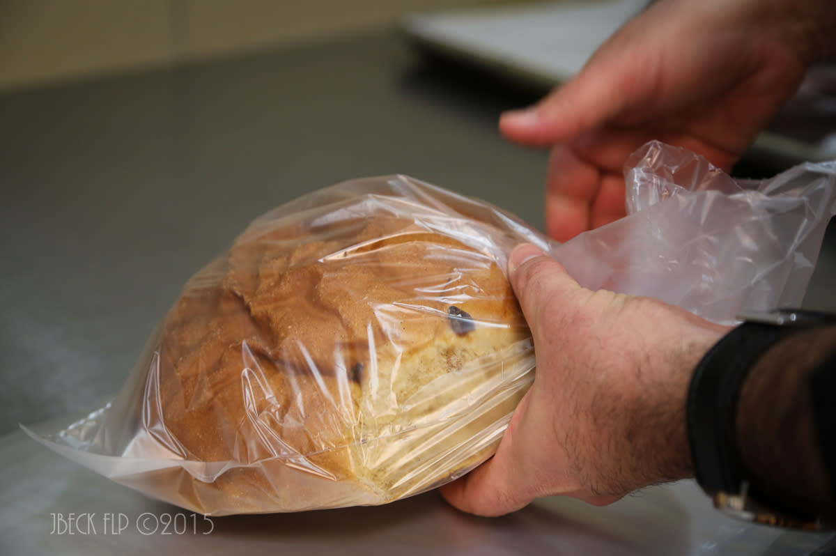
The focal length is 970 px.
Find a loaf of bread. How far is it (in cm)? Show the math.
Position in the image: (337, 367)
Edge pixels: (150, 427), (517, 306)
Span in pixels = sqrt((517 - 150)^2 + (427 - 306)^2) = 386 px
True span ≈ 18.0 cm
Depth = focal length * true span / span in pixels = 970 * 18.0 / 386 = 45.2 cm
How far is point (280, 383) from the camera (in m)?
0.439
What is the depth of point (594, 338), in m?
0.415
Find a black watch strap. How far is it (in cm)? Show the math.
Position in the image: (723, 404)
Edge pixels: (703, 489), (747, 322)
Span in pixels = sqrt((747 - 703)^2 + (489 - 322)^2) = 173 px
True span ≈ 6.5 cm
Depth = focal length * true span / span in pixels = 970 * 6.5 / 173 = 36.4 cm
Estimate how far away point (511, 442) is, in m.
0.457
